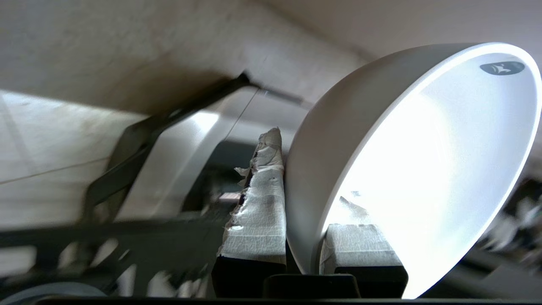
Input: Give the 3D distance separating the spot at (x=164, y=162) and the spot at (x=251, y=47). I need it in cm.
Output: 40.0 centimeters
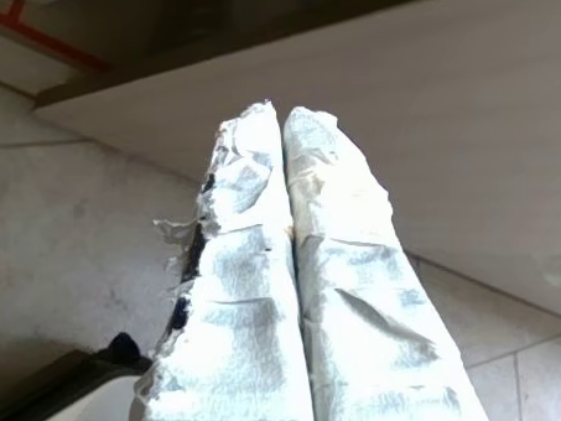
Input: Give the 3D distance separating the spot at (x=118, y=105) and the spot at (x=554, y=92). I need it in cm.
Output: 32.4 centimeters
